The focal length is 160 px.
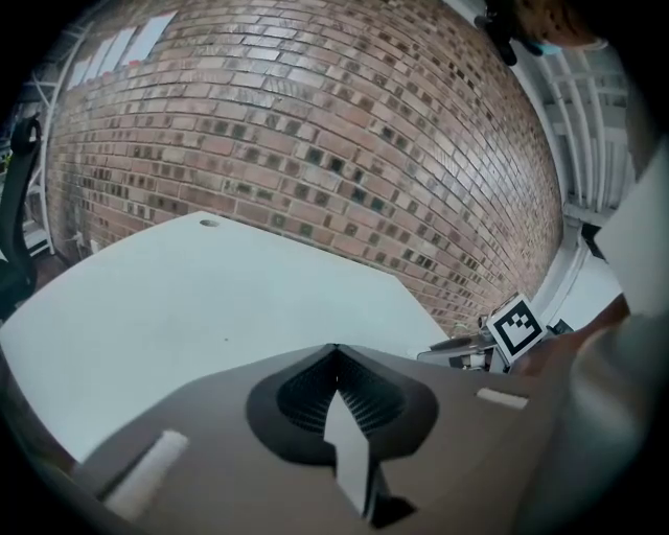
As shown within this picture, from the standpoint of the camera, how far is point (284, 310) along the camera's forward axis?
9.50 inches

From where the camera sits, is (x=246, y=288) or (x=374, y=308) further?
(x=374, y=308)

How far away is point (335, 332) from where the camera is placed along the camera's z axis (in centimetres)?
24.3

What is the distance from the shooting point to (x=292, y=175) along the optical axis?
0.454 meters

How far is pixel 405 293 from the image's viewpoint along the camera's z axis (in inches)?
21.05

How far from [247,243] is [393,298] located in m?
0.443

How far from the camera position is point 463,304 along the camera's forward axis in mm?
905

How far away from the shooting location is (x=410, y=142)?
17.52 inches

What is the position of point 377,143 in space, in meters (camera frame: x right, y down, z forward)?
(0.150, -0.414, 0.441)

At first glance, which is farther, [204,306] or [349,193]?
[349,193]

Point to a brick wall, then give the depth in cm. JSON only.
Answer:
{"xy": [345, 124], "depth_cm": 40.2}

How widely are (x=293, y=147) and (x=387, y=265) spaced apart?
57.0 cm

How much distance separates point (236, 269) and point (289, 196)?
316 millimetres

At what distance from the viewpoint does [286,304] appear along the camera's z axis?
25.6cm

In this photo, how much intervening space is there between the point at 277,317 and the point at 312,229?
1.258ft

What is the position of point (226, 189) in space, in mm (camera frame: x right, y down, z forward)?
(-356, -256, 435)

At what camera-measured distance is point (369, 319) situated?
1.032 ft

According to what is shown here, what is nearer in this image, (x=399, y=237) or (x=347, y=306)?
(x=347, y=306)
